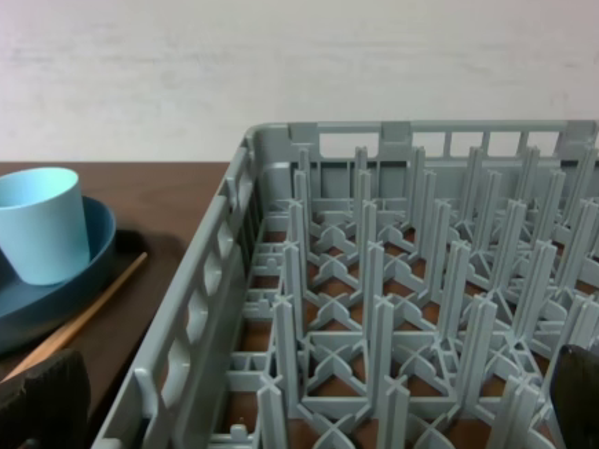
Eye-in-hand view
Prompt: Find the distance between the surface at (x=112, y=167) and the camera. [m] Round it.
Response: The camera is 0.64 m from the surface at (x=112, y=167).

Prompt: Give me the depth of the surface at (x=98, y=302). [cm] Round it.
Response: The camera is 37 cm from the surface at (x=98, y=302).

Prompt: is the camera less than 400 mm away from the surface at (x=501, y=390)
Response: Yes.

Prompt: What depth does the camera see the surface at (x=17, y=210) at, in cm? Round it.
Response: It's 34 cm away.

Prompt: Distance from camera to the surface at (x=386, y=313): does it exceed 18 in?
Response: No.

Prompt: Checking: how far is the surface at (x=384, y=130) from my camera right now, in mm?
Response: The surface at (x=384, y=130) sits about 452 mm away.

